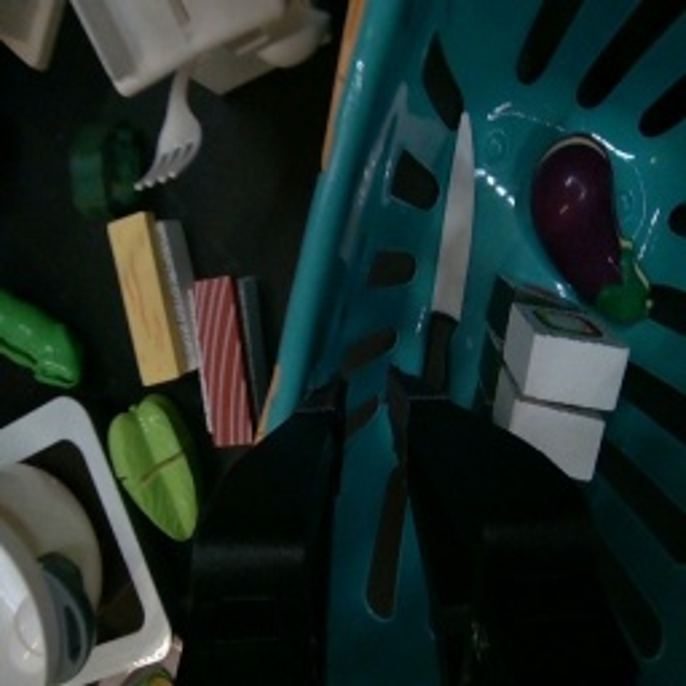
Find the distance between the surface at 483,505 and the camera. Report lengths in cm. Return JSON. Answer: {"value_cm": 7.4}
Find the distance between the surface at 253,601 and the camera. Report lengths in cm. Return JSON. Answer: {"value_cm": 7.0}
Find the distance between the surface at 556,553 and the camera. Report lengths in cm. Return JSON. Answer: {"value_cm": 7.1}
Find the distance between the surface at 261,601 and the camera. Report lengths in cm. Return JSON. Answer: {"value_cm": 7.0}
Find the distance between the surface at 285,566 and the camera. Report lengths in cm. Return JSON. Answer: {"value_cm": 7.0}
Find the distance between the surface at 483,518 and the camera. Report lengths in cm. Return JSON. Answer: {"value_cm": 7.2}
